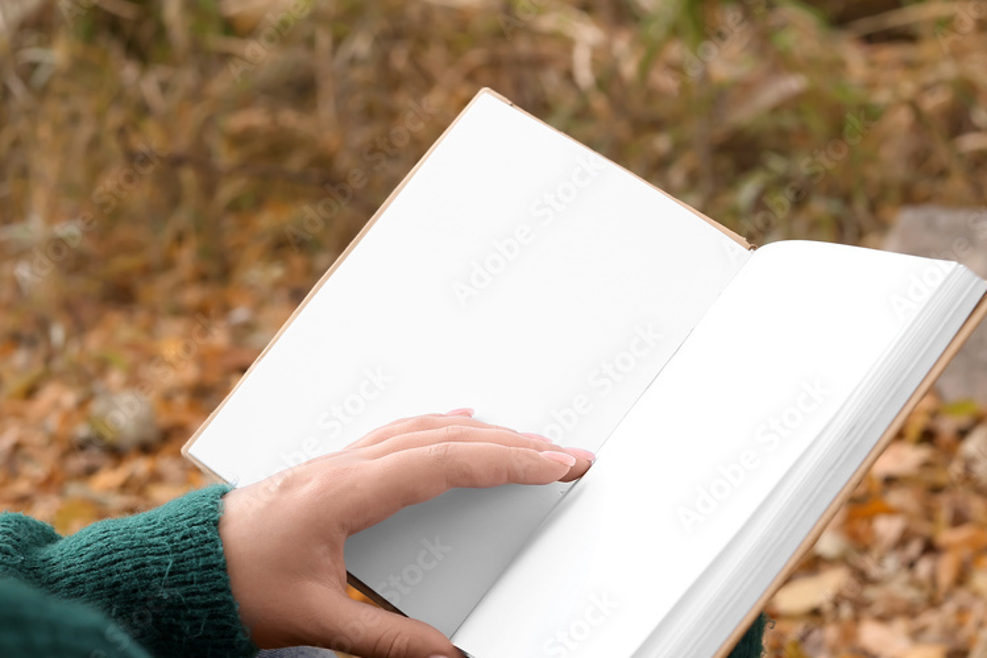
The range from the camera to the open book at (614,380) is 68 centimetres.
